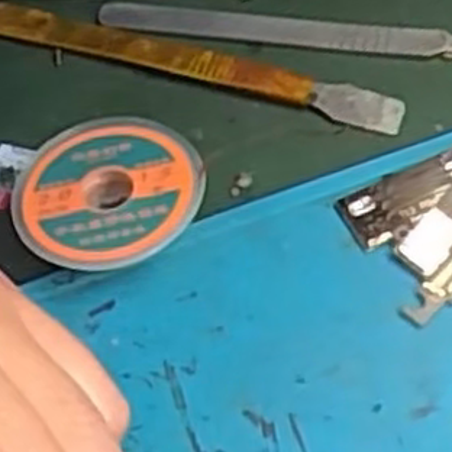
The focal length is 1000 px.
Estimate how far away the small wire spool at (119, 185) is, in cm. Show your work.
Edges: (11, 195), (203, 195)
Physical size ≈ 4.7 cm
Size in the image = 203 − 11 = 192 px
Depth = focal length × physical size / size in the image = 1000 × 4.7 / 192 = 24.5 cm
